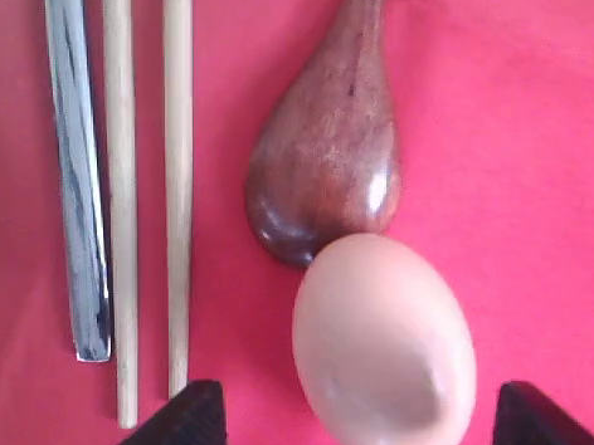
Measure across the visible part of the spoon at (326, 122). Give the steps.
Actual span ≈ 3.4 cm
Edges: (263, 126), (394, 118)
Span in the image = √((394 − 263)² + (126 − 118)²) = 131 px
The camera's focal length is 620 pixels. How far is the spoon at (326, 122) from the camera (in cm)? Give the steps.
Depth = focal length × actual span / span in the image = 620 × 3.4 / 131 = 16.1 cm
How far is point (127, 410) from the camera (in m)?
0.170
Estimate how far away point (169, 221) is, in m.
0.168
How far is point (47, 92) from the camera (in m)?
0.169
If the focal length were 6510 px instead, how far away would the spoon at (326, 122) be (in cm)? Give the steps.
Depth = focal length × actual span / span in the image = 6510 × 3.4 / 131 = 169.0 cm
